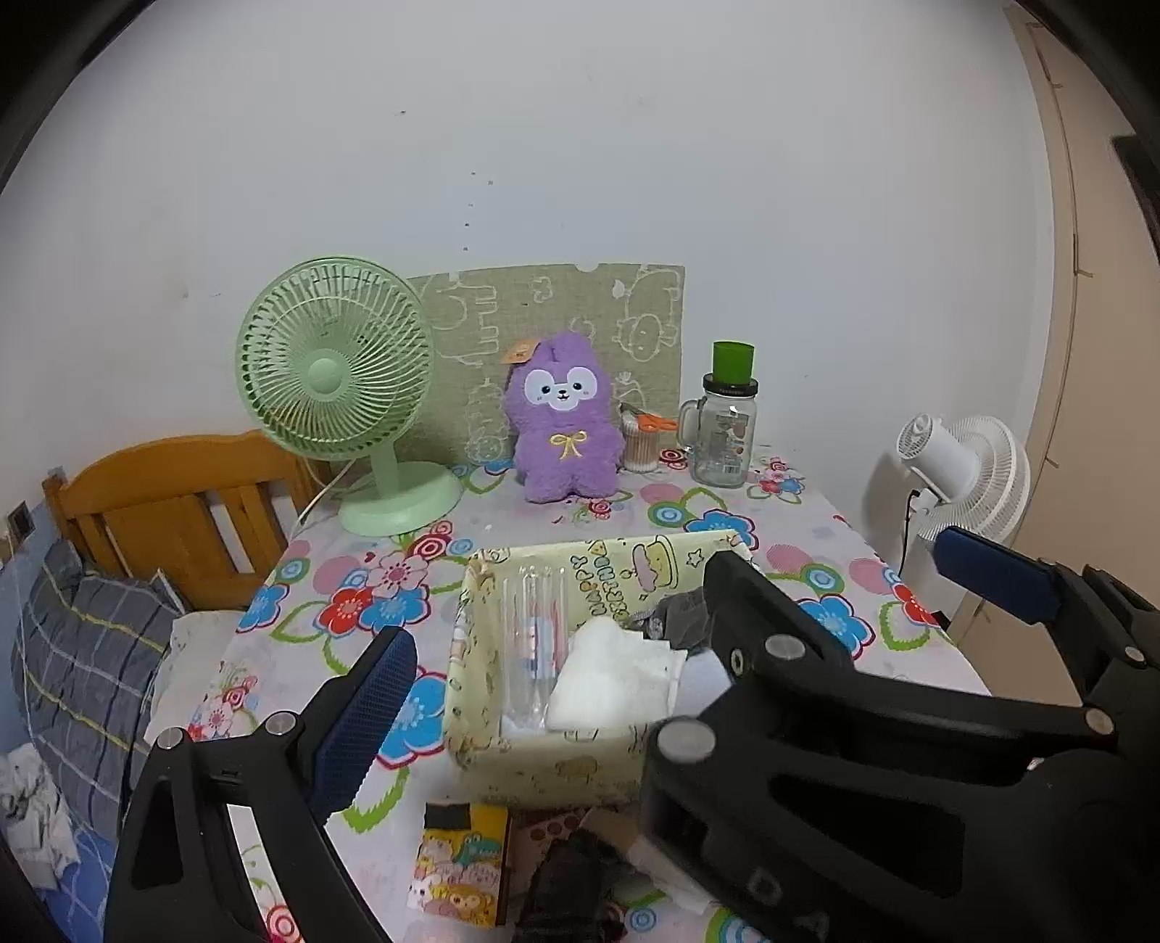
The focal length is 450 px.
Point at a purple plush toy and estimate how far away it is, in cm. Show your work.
Position in the image: (557, 397)
Edges: (513, 426), (609, 410)
Size in pixels = √((609 - 513)² + (426 - 410)²) = 97 px
Real size ≈ 12.0 cm
Depth = focal length × real size / size in pixels = 450 × 12.0 / 97 = 55.7 cm
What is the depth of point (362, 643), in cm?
35.1
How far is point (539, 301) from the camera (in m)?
0.56
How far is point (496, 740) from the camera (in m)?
0.18
